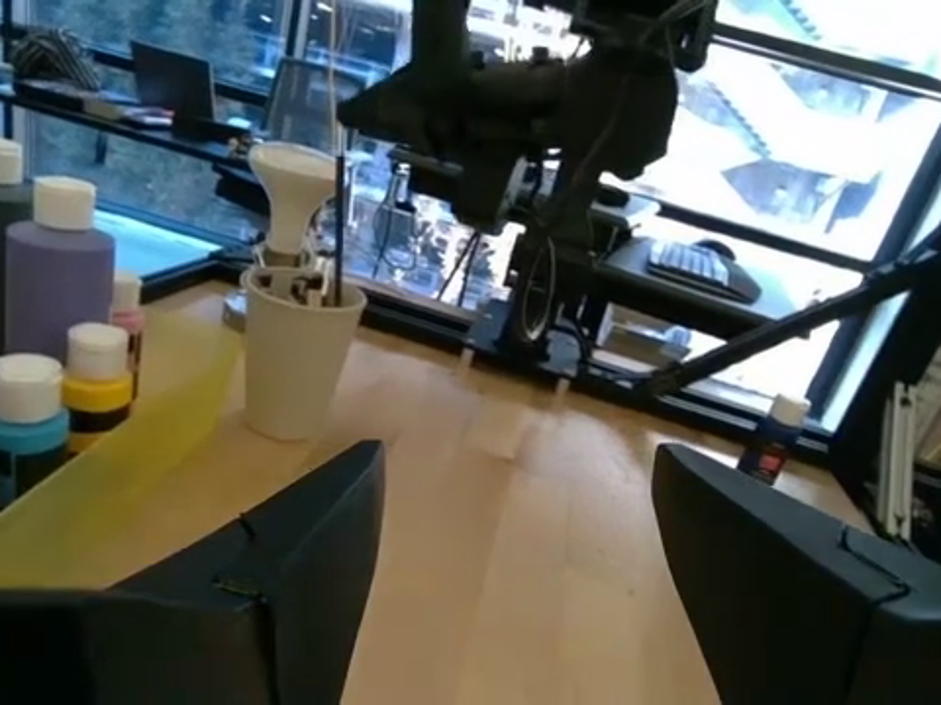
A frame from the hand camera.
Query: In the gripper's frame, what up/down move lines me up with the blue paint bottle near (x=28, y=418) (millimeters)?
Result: Move the gripper 61 mm down.
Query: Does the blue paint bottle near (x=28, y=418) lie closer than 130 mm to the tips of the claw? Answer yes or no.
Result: No.
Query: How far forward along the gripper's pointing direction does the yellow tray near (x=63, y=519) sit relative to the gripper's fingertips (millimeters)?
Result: Around 142 mm forward.
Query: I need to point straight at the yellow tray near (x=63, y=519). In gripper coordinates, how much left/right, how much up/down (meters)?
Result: Move 0.19 m to the left and 0.11 m down.
